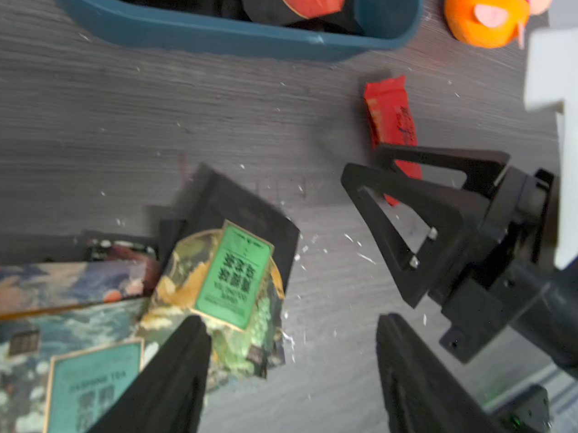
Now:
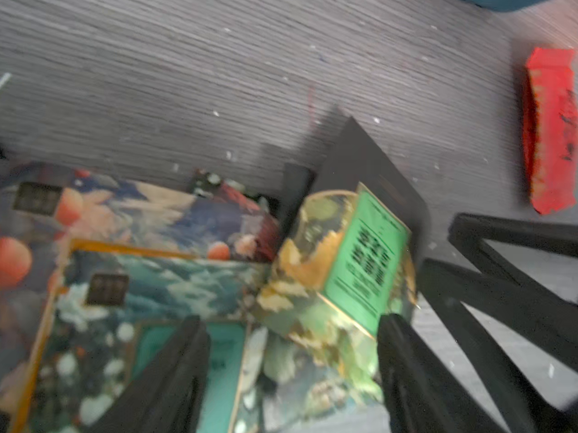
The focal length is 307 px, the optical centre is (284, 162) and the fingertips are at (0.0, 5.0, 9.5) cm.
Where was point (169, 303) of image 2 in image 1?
[74, 341]
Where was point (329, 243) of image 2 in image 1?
[199, 272]
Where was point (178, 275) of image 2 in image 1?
[79, 320]
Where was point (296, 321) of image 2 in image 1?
[174, 332]
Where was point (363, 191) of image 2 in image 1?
[228, 226]
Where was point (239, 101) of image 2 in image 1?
[121, 180]
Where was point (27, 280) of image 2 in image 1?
out of view
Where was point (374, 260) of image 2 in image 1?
[239, 275]
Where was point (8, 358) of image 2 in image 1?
out of view
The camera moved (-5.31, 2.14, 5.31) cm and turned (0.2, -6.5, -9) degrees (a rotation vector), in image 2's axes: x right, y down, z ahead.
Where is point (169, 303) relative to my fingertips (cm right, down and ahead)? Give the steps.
Match in image 1: (74, 341)
Lens distortion: small
With the camera's turn undone = (74, 341) rotated by (-0.2, 6.5, 9) degrees = (98, 300)
Parallax in x = 98 - 169 = -71 px
Pixels from centre = 98 - 284 = -186 px
Depth = (focal length * move right - pixels from centre * move ahead) / parallax = (307 * (-5.31) - (-186) * 5.31) / (-71) = (-1630.17 - (-987.66)) / (-71) = -642.51 / (-71) = 9.0 cm
Right of the camera: about -3.4 cm
Down from the camera: about 3.9 cm
From the fingertips = (right, down, depth) - fingertips = (-3.4, 3.9, 9.0) - (0.0, 5.0, 9.5) = (-3.4, -1.1, -0.5) cm
Between the fingers? maybe
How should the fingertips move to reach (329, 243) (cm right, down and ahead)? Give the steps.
Match in image 1: (199, 272)
Lens distortion: small
With the camera's turn undone = (199, 272) rotated by (-0.2, 6.5, 9) degrees = (220, 259)
Parallax in x = 220 - 329 = -109 px
Pixels from centre = 220 - 284 = -64 px
Depth = (focal length * move right - pixels from centre * move ahead) / parallax = (307 * (-5.31) - (-64) * 5.31) / (-109) = (-1630.17 - (-339.84)) / (-109) = -1290.33 / (-109) = 11.8 cm
Right of the camera: about 1.7 cm
Down from the camera: about 2.9 cm
From the fingertips = (right, down, depth) - fingertips = (1.7, 2.9, 11.8) - (0.0, 5.0, 9.5) = (1.7, -2.1, 2.3) cm
Between the fingers? no
